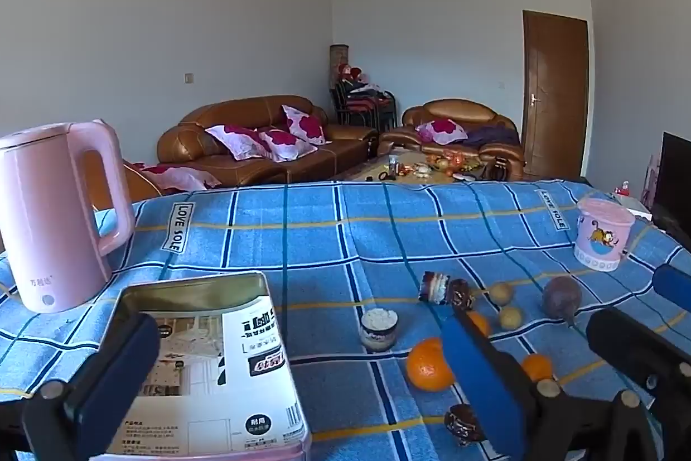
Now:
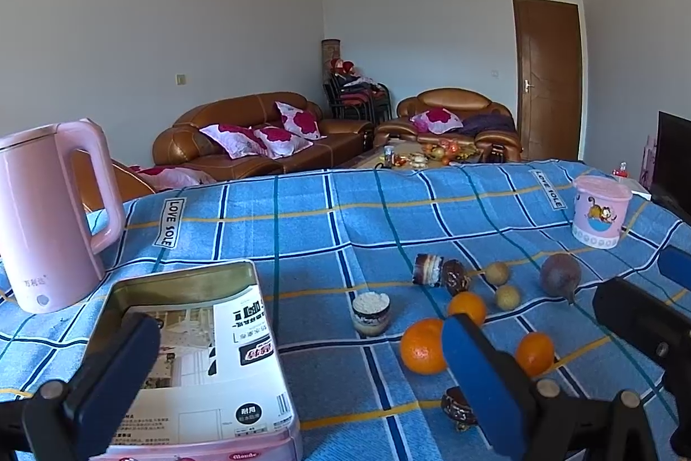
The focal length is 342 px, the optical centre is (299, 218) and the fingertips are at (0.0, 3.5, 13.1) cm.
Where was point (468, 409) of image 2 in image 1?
[470, 426]
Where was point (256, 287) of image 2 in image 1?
[266, 298]
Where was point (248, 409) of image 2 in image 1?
[257, 420]
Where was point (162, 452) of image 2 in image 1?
out of view
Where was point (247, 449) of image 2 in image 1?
out of view
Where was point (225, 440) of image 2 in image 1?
[239, 452]
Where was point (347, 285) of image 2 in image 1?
[354, 299]
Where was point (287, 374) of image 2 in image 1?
[298, 386]
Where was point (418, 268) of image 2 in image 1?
[425, 286]
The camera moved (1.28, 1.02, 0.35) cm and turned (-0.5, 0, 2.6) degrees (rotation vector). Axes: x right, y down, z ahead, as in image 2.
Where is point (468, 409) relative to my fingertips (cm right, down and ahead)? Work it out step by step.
Same point in image 1: (470, 426)
Lens distortion: too large to triangulate
Depth by eye: about 16.8 cm
Right of the camera: about 10.5 cm
Down from the camera: about 11.8 cm
From the fingertips = (right, down, depth) - fingertips = (10.5, 11.8, 16.8) - (0.0, 3.5, 13.1) = (10.5, 8.3, 3.7) cm
Between the fingers? no
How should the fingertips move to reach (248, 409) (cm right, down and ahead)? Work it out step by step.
Same point in image 1: (257, 420)
Lens distortion: too large to triangulate
Depth by eye: about 21.5 cm
Right of the camera: about -3.6 cm
Down from the camera: about 13.6 cm
From the fingertips = (right, down, depth) - fingertips = (-3.6, 13.6, 21.5) - (0.0, 3.5, 13.1) = (-3.6, 10.1, 8.4) cm
Between the fingers? no
